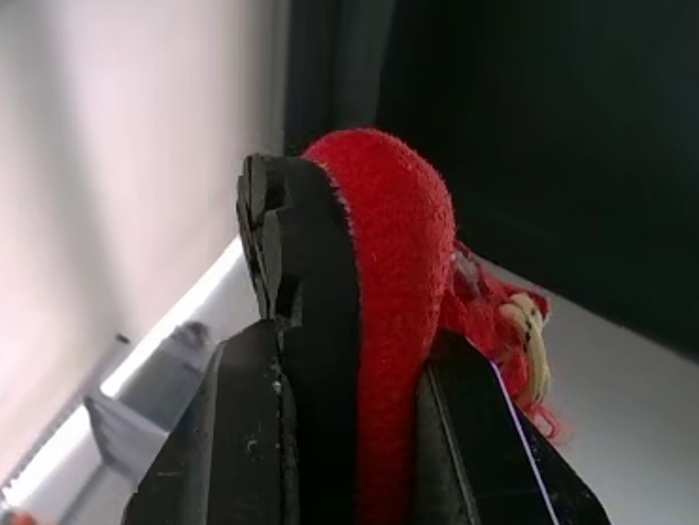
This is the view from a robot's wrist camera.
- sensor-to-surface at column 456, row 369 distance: 8.1cm
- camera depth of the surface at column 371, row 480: 7.9cm
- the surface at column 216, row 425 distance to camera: 6.9cm
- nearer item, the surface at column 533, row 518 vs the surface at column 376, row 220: The surface at column 533, row 518
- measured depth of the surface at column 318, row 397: 7.8cm
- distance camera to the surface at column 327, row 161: 9.6cm
